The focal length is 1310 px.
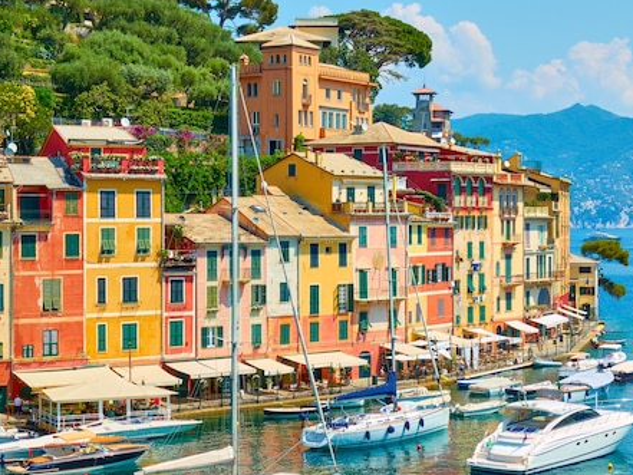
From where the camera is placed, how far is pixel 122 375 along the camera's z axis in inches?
2749

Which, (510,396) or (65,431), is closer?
(65,431)

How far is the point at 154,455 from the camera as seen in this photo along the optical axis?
201 ft

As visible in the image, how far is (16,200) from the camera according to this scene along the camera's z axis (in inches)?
2702

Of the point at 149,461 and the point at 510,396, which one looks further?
the point at 510,396

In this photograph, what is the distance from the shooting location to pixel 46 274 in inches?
2720

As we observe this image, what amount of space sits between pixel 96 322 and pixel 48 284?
3394 mm

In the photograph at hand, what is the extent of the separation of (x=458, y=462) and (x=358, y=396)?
10051 millimetres

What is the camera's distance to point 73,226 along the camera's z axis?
229ft

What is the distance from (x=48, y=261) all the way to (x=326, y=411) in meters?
16.7

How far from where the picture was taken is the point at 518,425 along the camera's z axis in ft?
203

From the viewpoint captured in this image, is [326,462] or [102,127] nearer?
[326,462]

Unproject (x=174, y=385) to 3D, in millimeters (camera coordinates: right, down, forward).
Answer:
(-7694, 8013, 71476)

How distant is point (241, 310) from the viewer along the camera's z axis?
76320 millimetres

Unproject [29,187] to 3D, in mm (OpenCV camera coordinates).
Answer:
(-14954, -2616, 69180)

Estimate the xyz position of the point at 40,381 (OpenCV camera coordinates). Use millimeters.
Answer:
(-13900, 7248, 66852)

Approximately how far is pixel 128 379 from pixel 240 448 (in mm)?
9464

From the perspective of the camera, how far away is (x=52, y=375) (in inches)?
2671

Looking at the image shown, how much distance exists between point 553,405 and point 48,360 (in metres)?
26.2

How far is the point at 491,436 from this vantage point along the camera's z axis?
61.4 m

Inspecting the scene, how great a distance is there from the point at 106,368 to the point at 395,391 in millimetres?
15414
